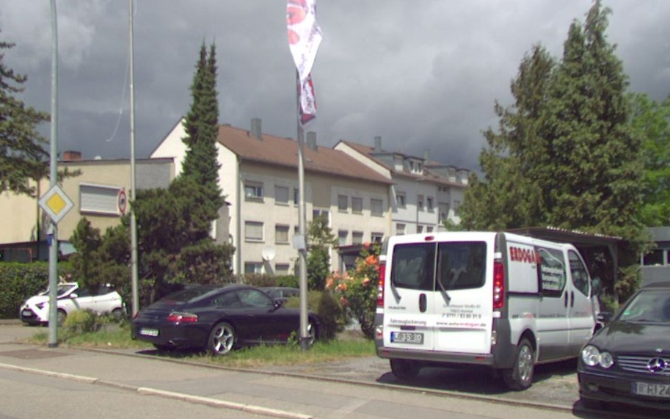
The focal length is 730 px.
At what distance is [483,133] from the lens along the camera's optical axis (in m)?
31.5

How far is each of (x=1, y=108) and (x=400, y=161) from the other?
4053cm

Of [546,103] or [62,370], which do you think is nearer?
[62,370]

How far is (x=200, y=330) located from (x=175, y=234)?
4.53 m

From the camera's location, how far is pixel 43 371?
11041 mm

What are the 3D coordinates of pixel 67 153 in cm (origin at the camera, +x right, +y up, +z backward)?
(-1416, 288, -3808)

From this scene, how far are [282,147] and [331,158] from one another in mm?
5881

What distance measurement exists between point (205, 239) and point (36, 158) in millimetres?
14167

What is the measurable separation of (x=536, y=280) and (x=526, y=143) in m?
21.1

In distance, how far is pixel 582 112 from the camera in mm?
28890

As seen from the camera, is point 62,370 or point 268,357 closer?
point 62,370

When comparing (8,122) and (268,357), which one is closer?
(268,357)

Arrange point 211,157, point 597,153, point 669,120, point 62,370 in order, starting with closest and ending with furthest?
point 62,370
point 597,153
point 211,157
point 669,120

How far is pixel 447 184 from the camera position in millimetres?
68226

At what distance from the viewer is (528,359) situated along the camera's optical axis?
9339mm

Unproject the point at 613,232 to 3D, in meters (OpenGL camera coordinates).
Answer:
(10.14, -0.84, -27.50)

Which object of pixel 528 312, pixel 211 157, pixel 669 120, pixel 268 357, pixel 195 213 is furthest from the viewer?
pixel 669 120

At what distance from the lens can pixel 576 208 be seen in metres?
28.3

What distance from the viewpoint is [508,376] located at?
9325mm

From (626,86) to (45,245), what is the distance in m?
25.6

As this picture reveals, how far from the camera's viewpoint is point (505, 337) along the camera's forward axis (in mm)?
8853

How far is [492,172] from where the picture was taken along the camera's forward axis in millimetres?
29764

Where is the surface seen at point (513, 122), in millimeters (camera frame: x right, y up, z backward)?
(7405, 3495, -31402)
